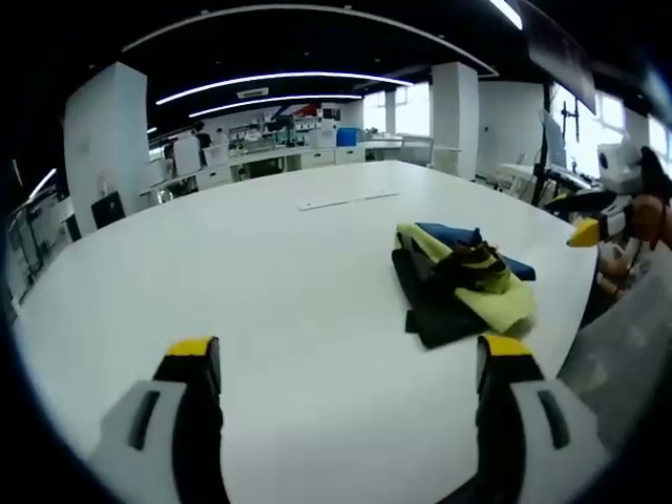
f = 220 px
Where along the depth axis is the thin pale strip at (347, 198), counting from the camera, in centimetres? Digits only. 60.3
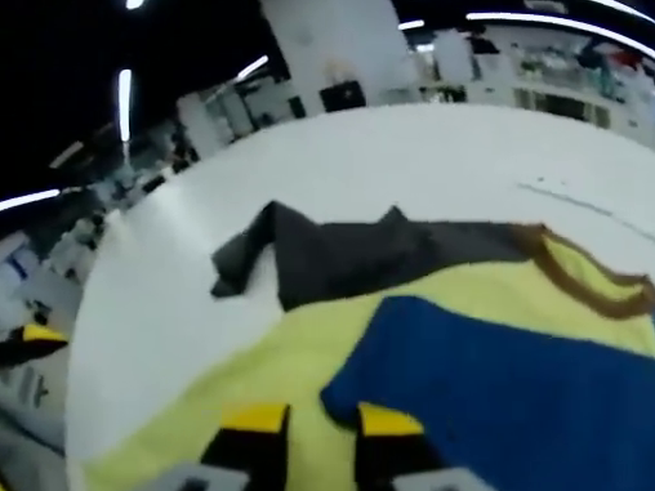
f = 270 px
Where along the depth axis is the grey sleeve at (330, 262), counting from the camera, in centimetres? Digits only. 21.7
